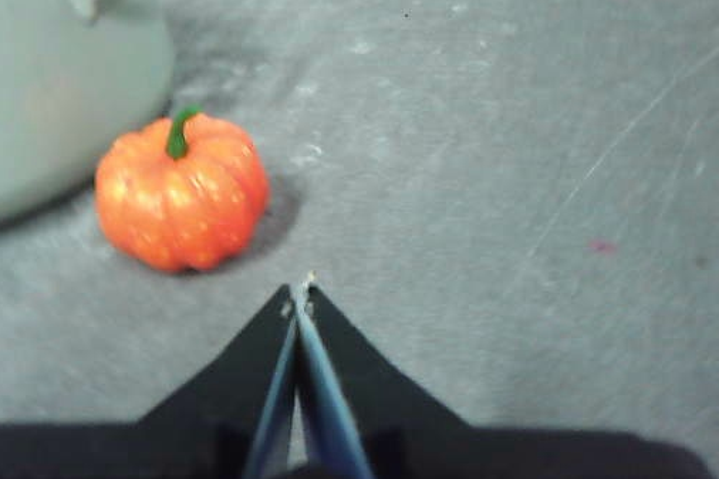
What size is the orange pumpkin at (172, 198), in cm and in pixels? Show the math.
True size ≈ 8.1 cm
Edge pixels: (101, 228), (260, 163)
Apparent size = √((260 − 101)² + (228 − 163)²) = 172 px
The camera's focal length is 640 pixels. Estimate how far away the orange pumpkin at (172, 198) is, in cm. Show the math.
Distance = focal length × true size ÷ apparent size = 640 × 8.1 ÷ 172 = 30.1 cm
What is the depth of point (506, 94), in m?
0.387
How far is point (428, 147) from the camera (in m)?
0.360
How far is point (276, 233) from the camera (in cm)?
32.4
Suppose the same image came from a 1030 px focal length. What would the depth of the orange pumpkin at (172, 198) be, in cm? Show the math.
Distance = focal length × true size ÷ apparent size = 1030 × 8.1 ÷ 172 = 48.5 cm
